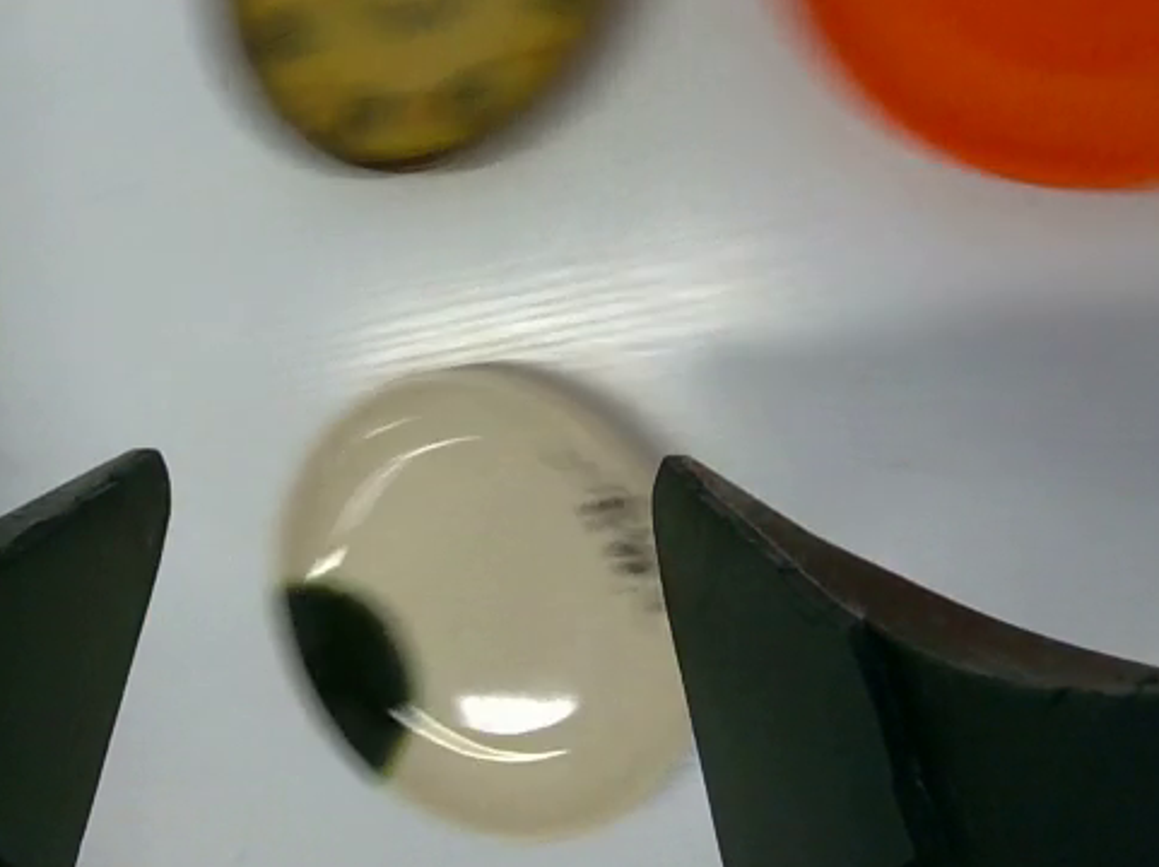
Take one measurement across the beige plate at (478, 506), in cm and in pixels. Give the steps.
True span ~ 15.4 cm
Edge pixels: (448, 371), (509, 831)
Span in the image = sqrt((509 - 448)**2 + (831 - 371)**2) = 464 px
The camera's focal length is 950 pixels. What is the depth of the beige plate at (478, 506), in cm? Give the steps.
Distance from the camera = focal length * true span / span in the image = 950 * 15.4 / 464 = 31.5 cm
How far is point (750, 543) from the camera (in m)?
0.10
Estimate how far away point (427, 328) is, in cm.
31.7
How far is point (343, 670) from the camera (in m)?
0.33
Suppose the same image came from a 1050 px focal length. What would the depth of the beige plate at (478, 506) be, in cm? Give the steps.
Distance from the camera = focal length * true span / span in the image = 1050 * 15.4 / 464 = 34.8 cm
